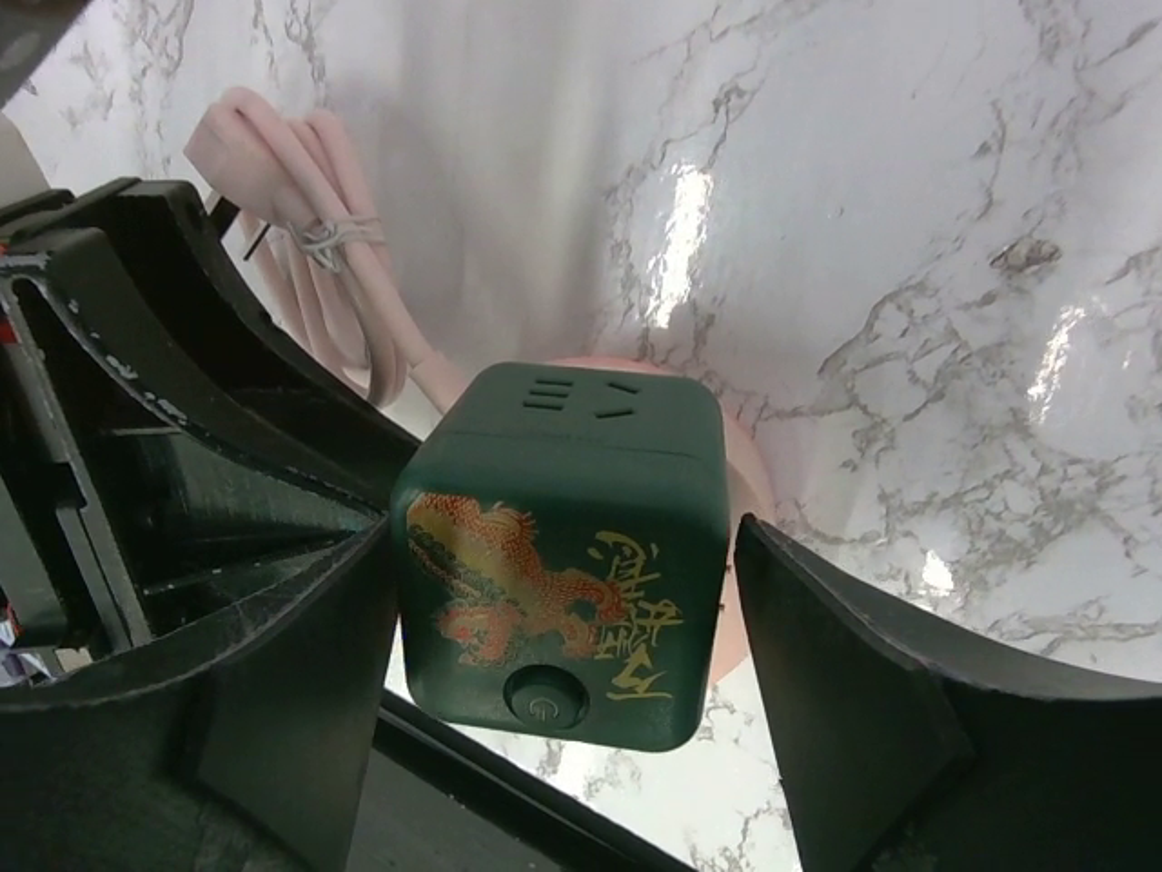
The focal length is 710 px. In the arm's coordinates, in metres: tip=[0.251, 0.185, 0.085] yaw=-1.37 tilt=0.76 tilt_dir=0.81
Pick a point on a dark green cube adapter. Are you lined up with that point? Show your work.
Dark green cube adapter: pixel (563, 504)
Spot straight below the gripper: (568, 536)
Offset right in the image ≈ 0.015 m
Offset up in the image ≈ 0.019 m
Image right, in the arm's axes = (cos(yaw), sin(yaw)) = (cos(-1.37), sin(-1.37)) = (0.199, -0.980)
Image up, in the arm's axes = (-sin(yaw), cos(yaw)) = (0.980, 0.199)
Move = offset right · image right + offset up · image up = 0.015 · (0.199, -0.980) + 0.019 · (0.980, 0.199) = (0.022, -0.011) m
Goal = tip + move = (0.251, 0.185) + (0.022, -0.011) = (0.273, 0.174) m
Distance to move = √(0.022² + (-0.011)²) = 0.025 m
Lined up (within 0.02 m)? 0.025 ≥ 0.02, so no
